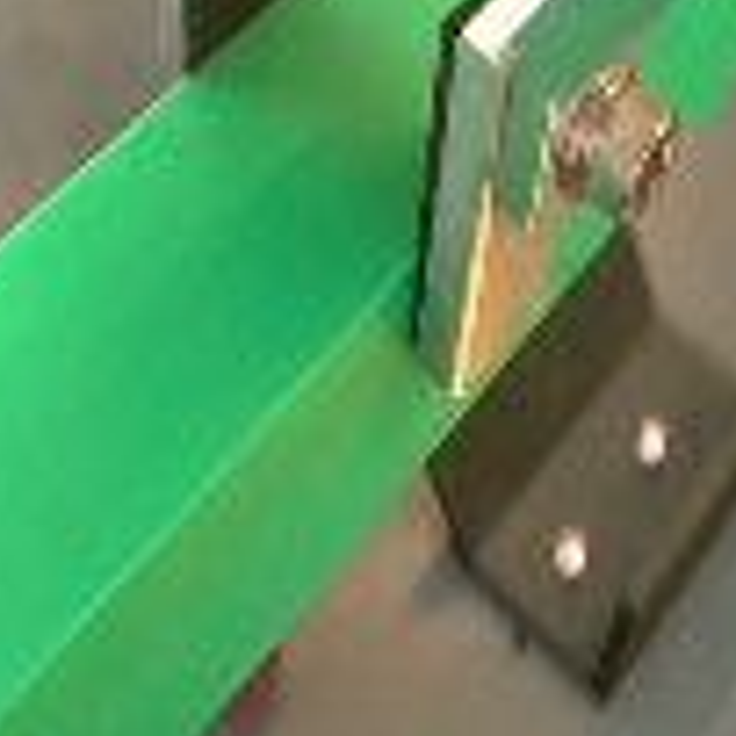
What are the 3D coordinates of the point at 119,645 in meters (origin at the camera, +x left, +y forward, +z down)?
(0.029, 0.128, 0.024)

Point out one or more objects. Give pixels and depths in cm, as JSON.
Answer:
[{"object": "fixture", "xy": [638, 465], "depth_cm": 41.7}]

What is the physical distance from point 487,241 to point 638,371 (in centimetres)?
31.3

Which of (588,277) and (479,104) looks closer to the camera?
(479,104)

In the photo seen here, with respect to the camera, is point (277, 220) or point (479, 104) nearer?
point (479, 104)

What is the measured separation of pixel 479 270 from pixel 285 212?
0.091ft

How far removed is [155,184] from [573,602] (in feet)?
0.876

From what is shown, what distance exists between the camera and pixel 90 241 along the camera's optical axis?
0.485 feet

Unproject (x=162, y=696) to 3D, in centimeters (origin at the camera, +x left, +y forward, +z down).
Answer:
(2.7, 14.4, 3.2)

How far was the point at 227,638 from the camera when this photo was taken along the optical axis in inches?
6.02

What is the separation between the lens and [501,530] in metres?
0.401

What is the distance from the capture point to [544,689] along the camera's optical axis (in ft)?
1.242

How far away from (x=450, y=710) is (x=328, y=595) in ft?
0.170

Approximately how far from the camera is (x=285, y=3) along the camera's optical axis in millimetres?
172

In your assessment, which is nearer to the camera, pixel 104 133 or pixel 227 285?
pixel 227 285

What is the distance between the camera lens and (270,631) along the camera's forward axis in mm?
164

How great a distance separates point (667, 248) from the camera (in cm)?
48.0

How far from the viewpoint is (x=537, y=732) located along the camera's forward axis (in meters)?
0.370
